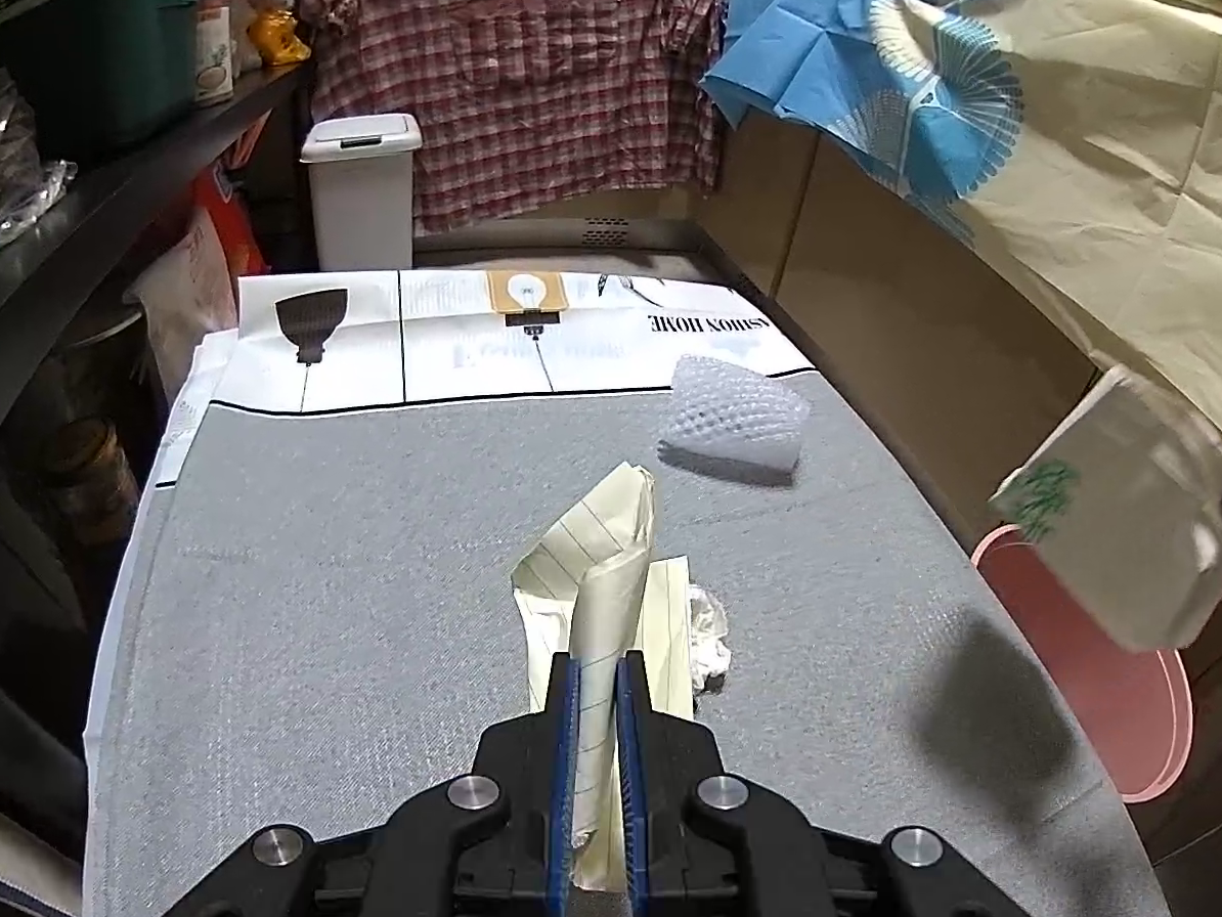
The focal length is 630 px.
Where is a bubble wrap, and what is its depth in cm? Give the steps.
Pixel: (727, 410)
Endpoints: (673, 400), (802, 427)
Apparent size = sqrt((802 - 673)^2 + (427 - 400)^2) = 132 px
True size: about 7.7 cm
Distance from the camera = focal length * true size / apparent size = 630 * 7.7 / 132 = 36.8 cm
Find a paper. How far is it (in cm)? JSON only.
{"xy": [590, 591], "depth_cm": 12.5}
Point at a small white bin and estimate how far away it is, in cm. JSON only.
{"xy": [356, 162], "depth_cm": 81.3}
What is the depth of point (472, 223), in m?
1.157
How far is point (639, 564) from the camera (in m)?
0.129
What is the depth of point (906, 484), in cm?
37.3
